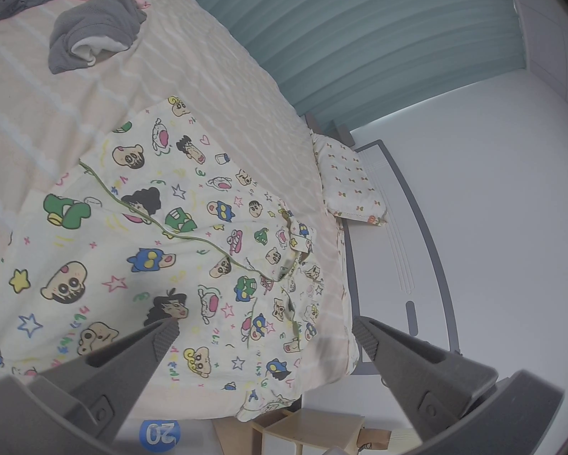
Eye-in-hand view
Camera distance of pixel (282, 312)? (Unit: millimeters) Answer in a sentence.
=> The camera is separated from pixel (282, 312) by 377 mm.
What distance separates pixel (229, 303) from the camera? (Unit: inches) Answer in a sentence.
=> Seen from the camera, pixel (229, 303) lies at a depth of 10.9 in.
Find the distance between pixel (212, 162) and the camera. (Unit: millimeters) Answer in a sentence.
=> Relative to the camera, pixel (212, 162) sits at a depth of 334 mm.
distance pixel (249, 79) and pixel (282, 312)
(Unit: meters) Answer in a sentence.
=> Going straight from pixel (249, 79) to pixel (282, 312) covers 0.896 m.
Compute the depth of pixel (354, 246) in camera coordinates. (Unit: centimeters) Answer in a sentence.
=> Along the camera's viewing axis, pixel (354, 246) is 101.1 cm out.
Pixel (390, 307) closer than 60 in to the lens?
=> yes
